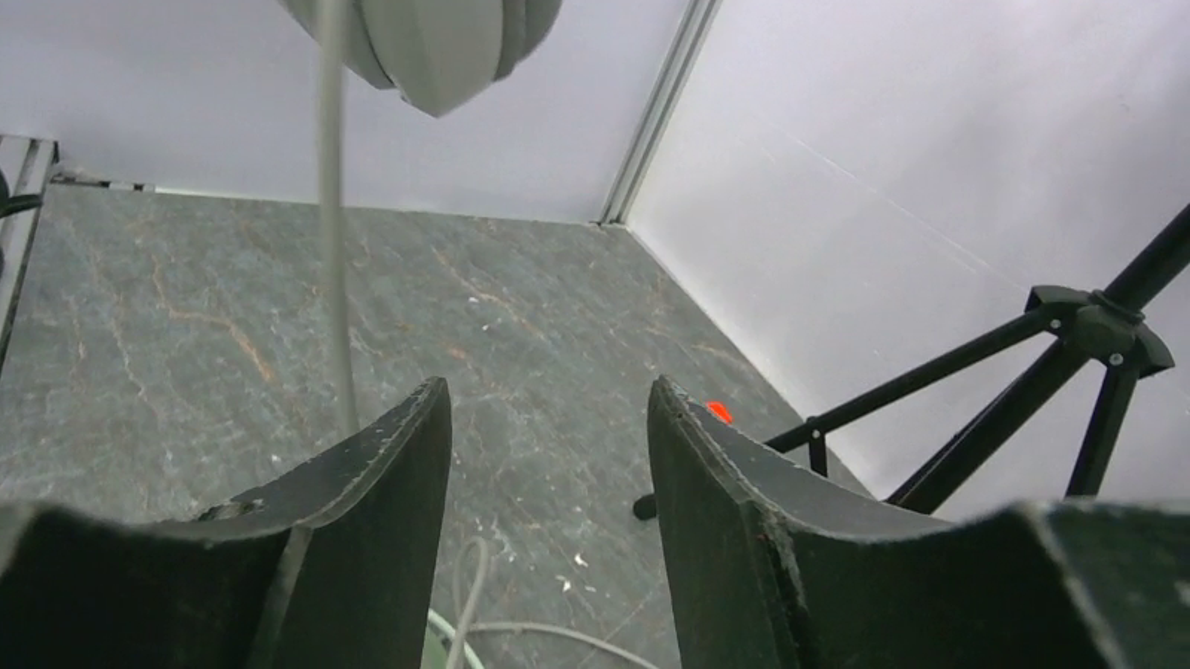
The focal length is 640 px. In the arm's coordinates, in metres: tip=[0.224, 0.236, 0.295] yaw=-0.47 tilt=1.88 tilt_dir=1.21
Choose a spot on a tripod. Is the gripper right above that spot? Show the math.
Tripod: at (1095, 323)
Where the gripper would land: below the picture
Gap right in the picture ≈ 0.290 m
Gap up in the picture ≈ 0.155 m
Picture right, in the arm's axes = (cos(yaw), sin(yaw)) = (cos(-0.47), sin(-0.47)) = (0.892, -0.453)
Picture up, in the arm's axes = (-sin(yaw), cos(yaw)) = (0.453, 0.892)
Move = gap right · picture right + gap up · picture up = 0.290 · (0.892, -0.453) + 0.155 · (0.453, 0.892) = (0.329, 0.007) m
Goal = tip + move = (0.224, 0.236) + (0.329, 0.007) = (0.553, 0.243) m
Length of the move = √(0.329² + 0.007²) = 0.329 m
Lined up (within 0.02 m)? 0.329 ≥ 0.02, so no
